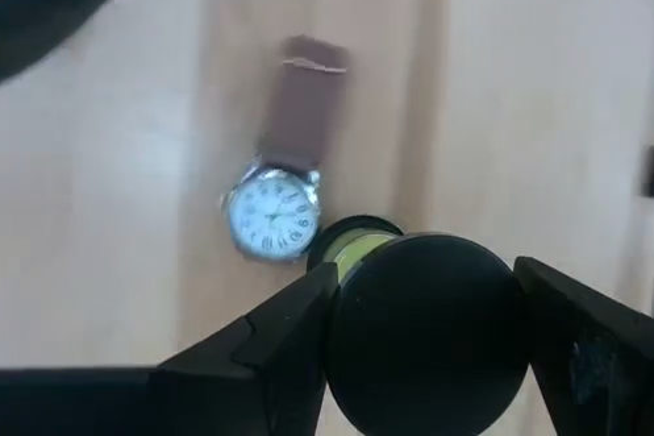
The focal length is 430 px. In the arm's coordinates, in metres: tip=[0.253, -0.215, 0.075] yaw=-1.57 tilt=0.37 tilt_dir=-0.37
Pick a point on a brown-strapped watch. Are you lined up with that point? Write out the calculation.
Brown-strapped watch: pixel (273, 207)
Going straight down, the gripper lands at: (430, 277)
Gap right in the picture: about -0.049 m
Gap up in the picture: about 0.016 m
Picture right, in the arm's axes = (cos(yaw), sin(yaw)) = (cos(-1.57), sin(-1.57)) = (0.001, -1.000)
Picture up, in the arm's axes = (-sin(yaw), cos(yaw)) = (1.000, 0.001)
Move = gap right * picture right + gap up * picture up = -0.049 * (0.001, -1.000) + 0.016 * (1.000, 0.001) = (0.016, 0.049) m
Goal = tip + move = (0.253, -0.215) + (0.016, 0.049) = (0.269, -0.166) m
Length of the move = sqrt(0.016^2 + 0.049^2) = 0.052 m
Lined up (within 0.02 m)? 0.052 >= 0.02, so no
